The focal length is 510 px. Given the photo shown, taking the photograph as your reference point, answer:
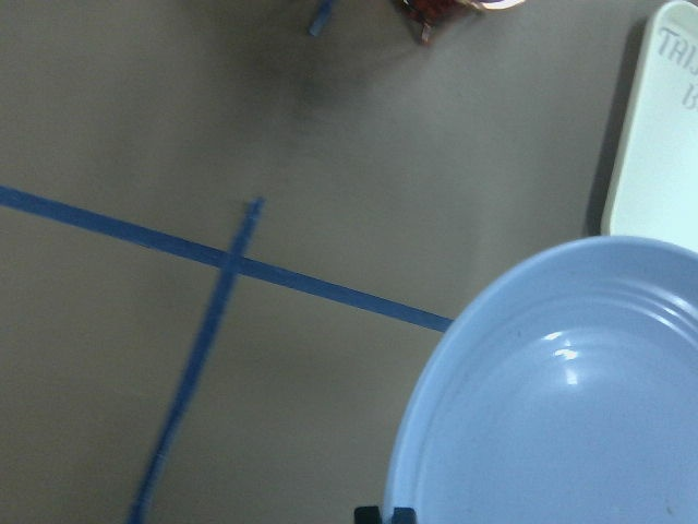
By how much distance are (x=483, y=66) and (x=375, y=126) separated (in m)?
0.085

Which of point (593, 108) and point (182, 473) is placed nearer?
point (182, 473)

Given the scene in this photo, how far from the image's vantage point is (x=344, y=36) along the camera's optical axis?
288 millimetres

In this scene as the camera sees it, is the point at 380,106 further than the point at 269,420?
Yes

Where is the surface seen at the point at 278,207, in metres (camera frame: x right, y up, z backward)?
(-0.038, 0.031, -0.273)

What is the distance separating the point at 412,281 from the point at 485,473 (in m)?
0.134

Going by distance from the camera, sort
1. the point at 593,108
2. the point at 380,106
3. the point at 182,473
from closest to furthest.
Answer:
1. the point at 182,473
2. the point at 380,106
3. the point at 593,108

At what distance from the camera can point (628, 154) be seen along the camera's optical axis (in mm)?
349

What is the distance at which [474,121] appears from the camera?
314mm

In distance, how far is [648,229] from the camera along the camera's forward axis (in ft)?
1.160

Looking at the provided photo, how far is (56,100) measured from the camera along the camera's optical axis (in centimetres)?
24.0

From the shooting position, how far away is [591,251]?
186mm

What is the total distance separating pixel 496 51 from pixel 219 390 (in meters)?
0.262

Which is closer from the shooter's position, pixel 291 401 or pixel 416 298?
pixel 291 401

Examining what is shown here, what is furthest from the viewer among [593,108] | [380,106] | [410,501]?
[593,108]

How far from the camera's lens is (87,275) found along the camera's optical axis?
0.795ft

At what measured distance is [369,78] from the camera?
0.962ft

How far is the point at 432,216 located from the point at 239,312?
0.126 m

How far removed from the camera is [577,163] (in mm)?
342

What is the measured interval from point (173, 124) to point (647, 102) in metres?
0.318

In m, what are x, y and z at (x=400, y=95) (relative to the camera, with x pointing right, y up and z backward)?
(0.030, 0.099, -0.298)

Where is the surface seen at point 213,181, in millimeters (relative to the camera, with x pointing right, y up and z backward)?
(-70, 43, -262)

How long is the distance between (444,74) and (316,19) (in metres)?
0.082
